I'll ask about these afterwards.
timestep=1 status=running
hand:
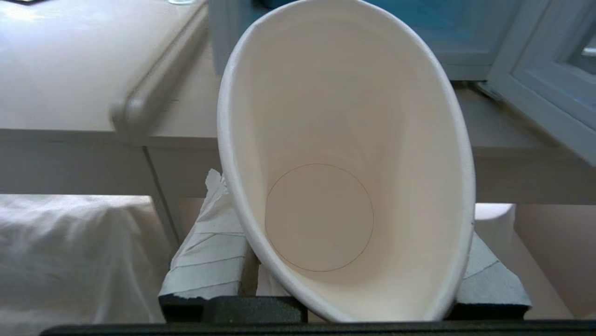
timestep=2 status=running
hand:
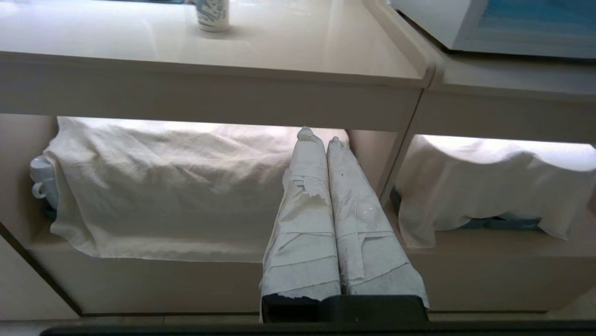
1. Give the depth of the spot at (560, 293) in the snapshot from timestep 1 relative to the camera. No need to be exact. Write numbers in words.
Seventy-three centimetres
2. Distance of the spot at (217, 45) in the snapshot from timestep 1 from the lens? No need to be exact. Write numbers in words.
Thirty-four centimetres
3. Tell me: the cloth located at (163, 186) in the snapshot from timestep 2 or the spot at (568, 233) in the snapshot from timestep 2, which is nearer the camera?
The cloth located at (163, 186) in the snapshot from timestep 2
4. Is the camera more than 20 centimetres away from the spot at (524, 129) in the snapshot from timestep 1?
Yes
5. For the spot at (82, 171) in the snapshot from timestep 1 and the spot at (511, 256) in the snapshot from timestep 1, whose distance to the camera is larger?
The spot at (511, 256) in the snapshot from timestep 1
